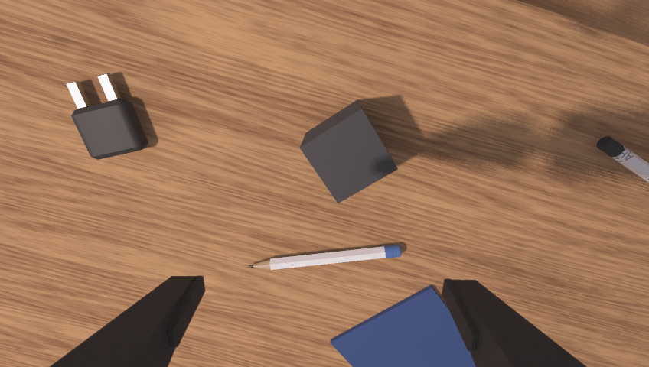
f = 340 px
**Question:** Are the camera and the plug seen at 107,121 separated by more than 10cm?
a. Yes
b. No
**Answer:** a

**Question:** the camera and the pencil seen at 331,258 more than 58cm apart?
a. No
b. Yes
**Answer:** a

**Question:** What is the true 3D distance from pixel 6,191 to the plug seen at 107,121?
a. 11cm
b. 24cm
**Answer:** a

